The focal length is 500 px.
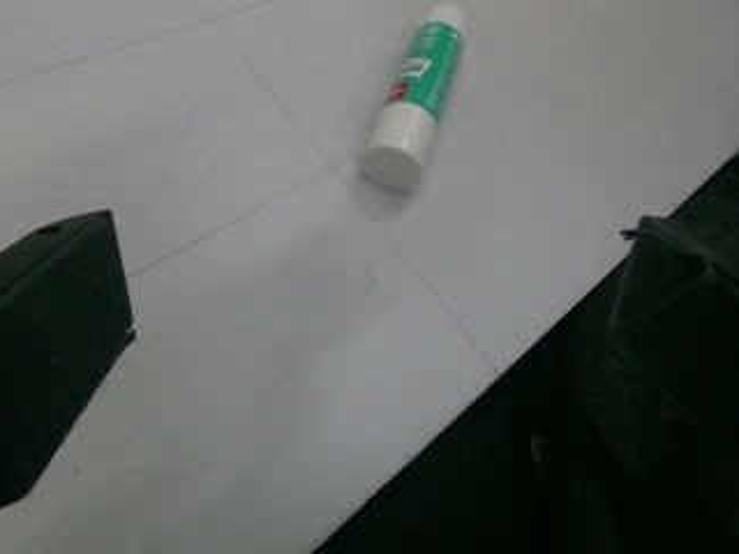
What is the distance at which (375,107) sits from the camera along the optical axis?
0.761 feet

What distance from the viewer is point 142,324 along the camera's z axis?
0.162 m

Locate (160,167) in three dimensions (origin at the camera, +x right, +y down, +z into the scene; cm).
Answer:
(-8.0, -4.2, 18.6)

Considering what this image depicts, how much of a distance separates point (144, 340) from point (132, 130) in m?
0.085

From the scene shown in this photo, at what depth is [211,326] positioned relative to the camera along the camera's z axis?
16.9cm

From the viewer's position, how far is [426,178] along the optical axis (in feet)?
0.737

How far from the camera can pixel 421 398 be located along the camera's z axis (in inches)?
7.23

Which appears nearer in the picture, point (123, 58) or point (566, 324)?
point (123, 58)

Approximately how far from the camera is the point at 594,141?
271 millimetres

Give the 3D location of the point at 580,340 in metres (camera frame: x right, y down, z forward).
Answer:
(0.099, 0.030, 0.242)

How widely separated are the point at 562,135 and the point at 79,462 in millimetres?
256

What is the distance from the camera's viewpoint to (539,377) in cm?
23.7

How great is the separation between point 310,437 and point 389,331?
0.161 feet

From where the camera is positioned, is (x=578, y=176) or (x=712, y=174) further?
(x=712, y=174)

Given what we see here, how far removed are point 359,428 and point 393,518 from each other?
50mm

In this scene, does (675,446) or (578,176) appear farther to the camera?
(578,176)

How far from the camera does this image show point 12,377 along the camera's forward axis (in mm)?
59
